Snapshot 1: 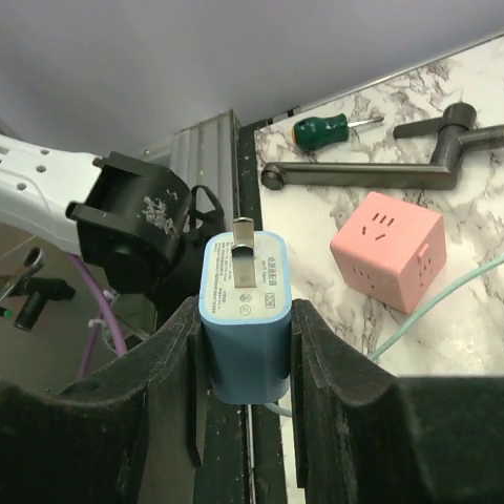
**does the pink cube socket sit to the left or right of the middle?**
Right

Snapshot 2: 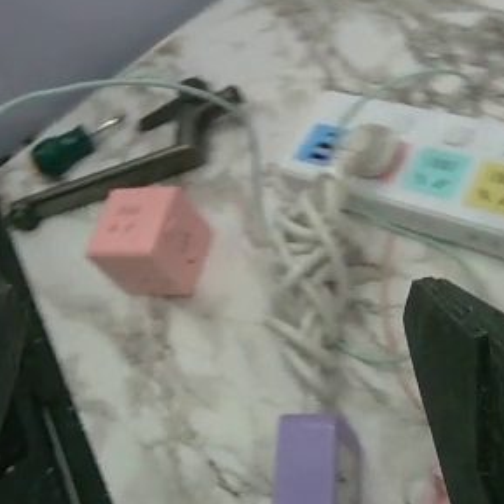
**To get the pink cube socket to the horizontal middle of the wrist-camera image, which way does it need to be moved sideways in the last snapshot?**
Right

